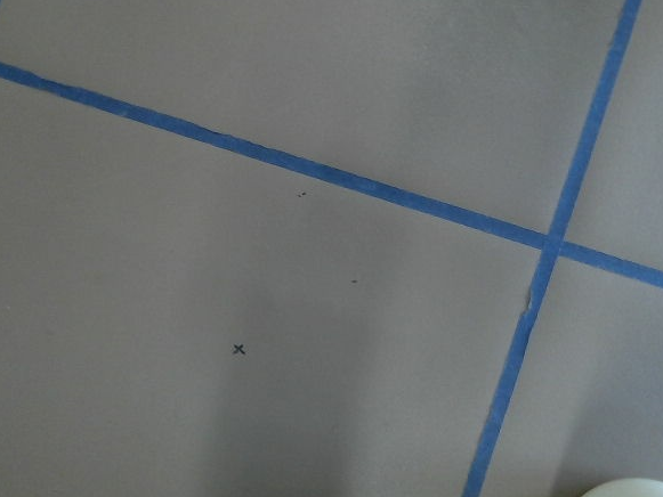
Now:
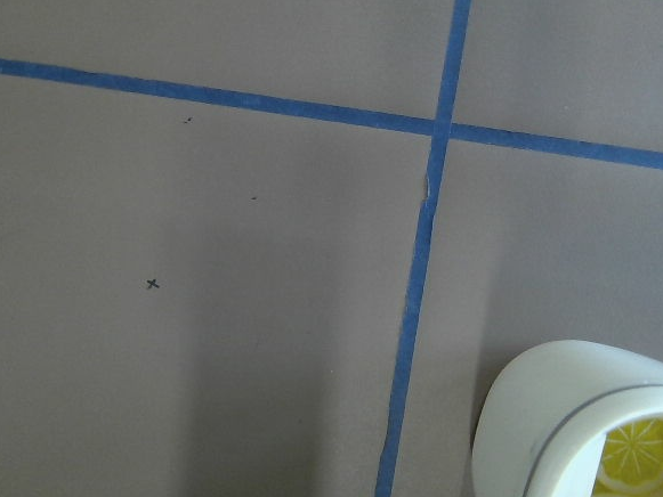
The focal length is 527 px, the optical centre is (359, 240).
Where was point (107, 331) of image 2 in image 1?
[186, 388]
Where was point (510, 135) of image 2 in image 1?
[620, 262]
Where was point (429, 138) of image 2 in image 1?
[539, 252]
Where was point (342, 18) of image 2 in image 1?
[471, 120]
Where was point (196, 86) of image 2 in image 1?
[316, 162]
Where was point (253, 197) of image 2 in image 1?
[354, 280]
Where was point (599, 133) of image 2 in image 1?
out of view
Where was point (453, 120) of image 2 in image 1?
[565, 238]
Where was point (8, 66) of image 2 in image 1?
[133, 111]
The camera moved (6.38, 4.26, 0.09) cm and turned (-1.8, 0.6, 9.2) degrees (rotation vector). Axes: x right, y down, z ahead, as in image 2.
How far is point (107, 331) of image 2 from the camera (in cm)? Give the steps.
Match in image 1: (186, 388)
Lens distortion: small
Corrected for the turn = (186, 388) rotated by (1.8, -0.6, -9.2) degrees = (206, 397)
Parallax in x = 206 - 107 = 99 px
Pixels from centre = 206 - 359 = -153 px
Depth = (focal length · move right - pixels from centre · move ahead) / parallax = (527 · 6.38 - (-153) · 0.09) / 99 = (3362.26 - (-13.77)) / 99 = 3376.03 / 99 = 34.1 cm
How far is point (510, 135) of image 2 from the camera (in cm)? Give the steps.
Match in image 1: (620, 262)
Lens distortion: small
Corrected for the turn = (620, 262) rotated by (1.8, -0.6, -9.2) degrees = (612, 204)
Parallax in x = 612 - 510 = 102 px
Pixels from centre = 612 - 359 = 253 px
Depth = (focal length · move right - pixels from centre · move ahead) / parallax = (527 · 6.38 - 253 · 0.09) / 102 = (3362.26 - 22.77) / 102 = 3339.49 / 102 = 32.7 cm
